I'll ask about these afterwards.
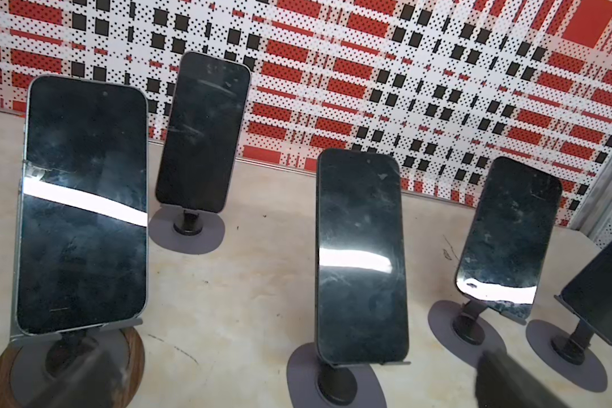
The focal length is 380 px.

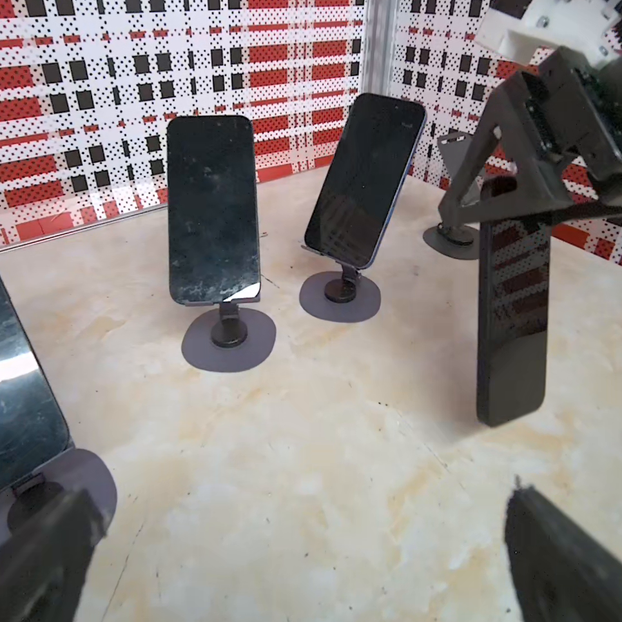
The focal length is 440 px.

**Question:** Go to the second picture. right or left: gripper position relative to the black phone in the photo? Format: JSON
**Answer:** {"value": "right"}

